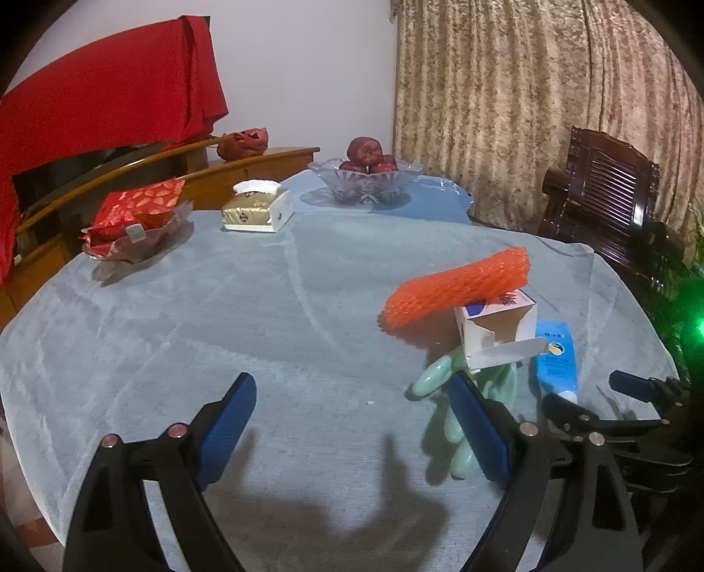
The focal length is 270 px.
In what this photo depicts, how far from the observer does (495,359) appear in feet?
0.466

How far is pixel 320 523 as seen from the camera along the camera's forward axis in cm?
11.4

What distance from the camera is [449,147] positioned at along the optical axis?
185.2 centimetres

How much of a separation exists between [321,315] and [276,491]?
0.560ft

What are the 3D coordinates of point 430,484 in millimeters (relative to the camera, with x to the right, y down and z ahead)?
(48, 115, 133)

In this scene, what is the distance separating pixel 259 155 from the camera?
3.512ft

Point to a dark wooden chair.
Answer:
[612,203]

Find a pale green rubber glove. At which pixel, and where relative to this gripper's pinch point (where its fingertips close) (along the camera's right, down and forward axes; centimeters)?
(434, 377), offset (5.9, 2.1, 5.0)

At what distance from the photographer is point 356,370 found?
211 mm

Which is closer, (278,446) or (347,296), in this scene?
(278,446)

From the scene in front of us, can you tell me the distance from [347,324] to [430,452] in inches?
5.48

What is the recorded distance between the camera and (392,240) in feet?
1.312

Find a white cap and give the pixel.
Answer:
(570, 396)

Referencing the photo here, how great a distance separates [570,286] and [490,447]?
364 millimetres

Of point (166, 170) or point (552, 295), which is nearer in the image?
point (552, 295)

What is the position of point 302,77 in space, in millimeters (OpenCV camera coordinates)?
(-329, -1474, 1317)

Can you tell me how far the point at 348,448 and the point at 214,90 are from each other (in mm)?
1321

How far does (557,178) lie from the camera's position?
86.1 cm

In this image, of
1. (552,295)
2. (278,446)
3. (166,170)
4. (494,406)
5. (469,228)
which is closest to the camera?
(494,406)

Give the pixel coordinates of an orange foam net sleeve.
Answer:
[458,286]

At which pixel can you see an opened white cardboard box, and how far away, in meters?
(497, 328), 0.157 meters

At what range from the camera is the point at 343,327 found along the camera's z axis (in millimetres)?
251

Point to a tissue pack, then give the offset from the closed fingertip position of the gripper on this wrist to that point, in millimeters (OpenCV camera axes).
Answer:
(258, 211), offset (-162, -184, 295)
